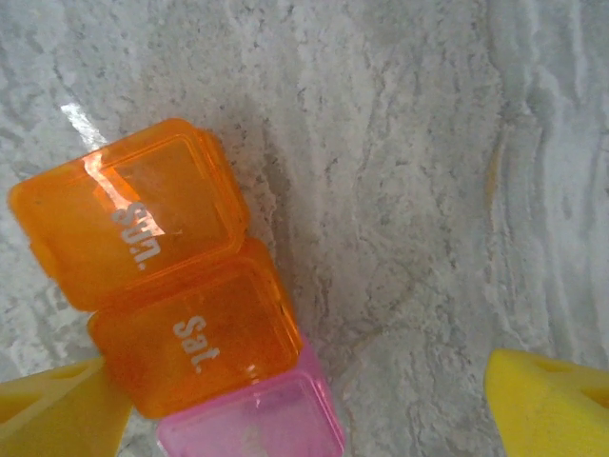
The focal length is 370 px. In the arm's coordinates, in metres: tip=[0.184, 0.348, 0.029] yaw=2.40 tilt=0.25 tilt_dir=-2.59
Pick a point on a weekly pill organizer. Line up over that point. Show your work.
Weekly pill organizer: at (136, 224)
Going straight down, the gripper lands at: (310, 369)
Gap right in the picture: about -0.034 m
Gap up in the picture: about 0.041 m
Picture right, in the arm's axes = (cos(yaw), sin(yaw)) = (cos(2.40), sin(2.40)) = (-0.737, 0.675)
Picture up, in the arm's axes = (-sin(yaw), cos(yaw)) = (-0.675, -0.737)
Move = gap right * picture right + gap up * picture up = -0.034 * (-0.737, 0.675) + 0.041 * (-0.675, -0.737) = (-0.003, -0.053) m
New position = tip + move = (0.184, 0.348) + (-0.003, -0.053) = (0.181, 0.295) m
Length of the move = sqrt((-0.003)^2 + (-0.053)^2) = 0.053 m
Already lined up (within 0.02 m)? 0.053 >= 0.02, so no
